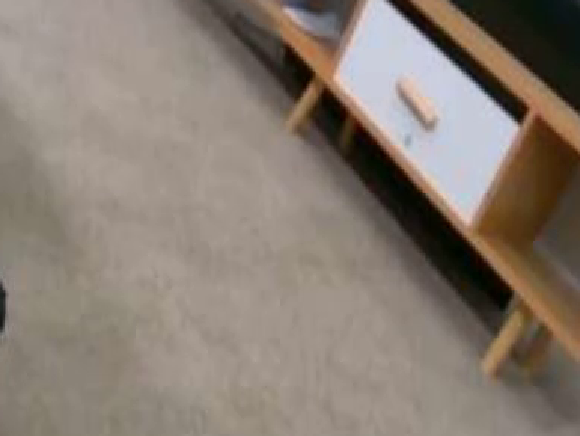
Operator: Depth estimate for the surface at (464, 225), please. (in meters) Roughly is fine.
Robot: 1.55 m
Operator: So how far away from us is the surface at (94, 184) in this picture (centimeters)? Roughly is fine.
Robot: 119 cm
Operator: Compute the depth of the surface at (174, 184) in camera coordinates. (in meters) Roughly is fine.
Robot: 1.35 m
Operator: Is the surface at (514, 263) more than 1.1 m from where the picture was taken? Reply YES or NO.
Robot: YES
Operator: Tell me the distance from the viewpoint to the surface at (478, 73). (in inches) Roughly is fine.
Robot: 63 in
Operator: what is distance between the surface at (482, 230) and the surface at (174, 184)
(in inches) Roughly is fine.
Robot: 26 in
